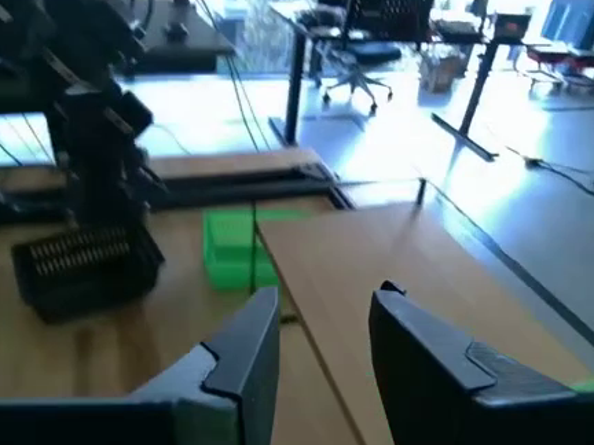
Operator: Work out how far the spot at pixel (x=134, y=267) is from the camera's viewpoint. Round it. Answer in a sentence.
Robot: The camera is separated from the spot at pixel (x=134, y=267) by 0.6 m.
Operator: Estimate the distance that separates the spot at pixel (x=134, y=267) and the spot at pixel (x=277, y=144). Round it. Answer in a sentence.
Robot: The 3D distance between the spot at pixel (x=134, y=267) and the spot at pixel (x=277, y=144) comes to 2.5 m.
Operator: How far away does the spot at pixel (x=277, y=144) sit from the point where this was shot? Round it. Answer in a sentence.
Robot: Relative to the camera, the spot at pixel (x=277, y=144) sits at a depth of 3.0 m.
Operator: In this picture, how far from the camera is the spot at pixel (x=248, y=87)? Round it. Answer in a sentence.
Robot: The spot at pixel (x=248, y=87) appears at a camera distance of 3.8 m.
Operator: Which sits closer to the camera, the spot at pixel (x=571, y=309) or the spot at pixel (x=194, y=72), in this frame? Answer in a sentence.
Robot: Depth-wise, of the spot at pixel (x=571, y=309) and the spot at pixel (x=194, y=72), the nearer is the spot at pixel (x=194, y=72).
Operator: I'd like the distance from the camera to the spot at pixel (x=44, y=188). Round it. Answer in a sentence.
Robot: The camera's distance to the spot at pixel (x=44, y=188) comes out to 0.7 m.
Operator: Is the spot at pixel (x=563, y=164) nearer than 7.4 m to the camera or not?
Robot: Yes.
